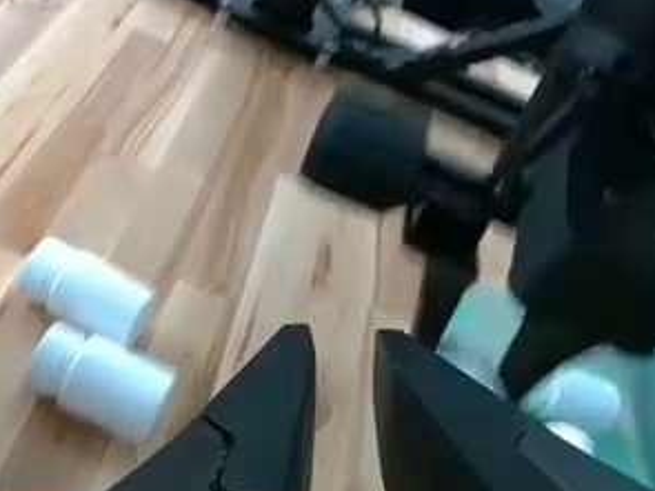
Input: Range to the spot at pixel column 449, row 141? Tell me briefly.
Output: It's 72.1 centimetres away.
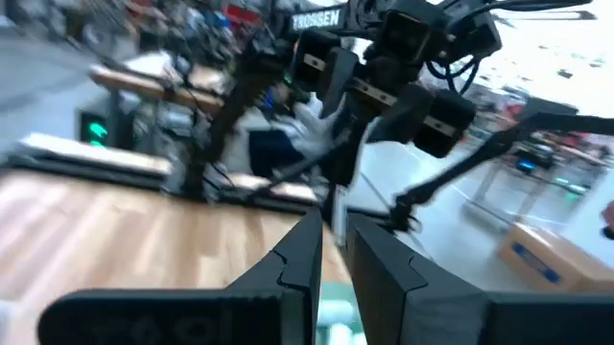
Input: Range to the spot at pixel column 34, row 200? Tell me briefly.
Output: It's 58.4 centimetres away.
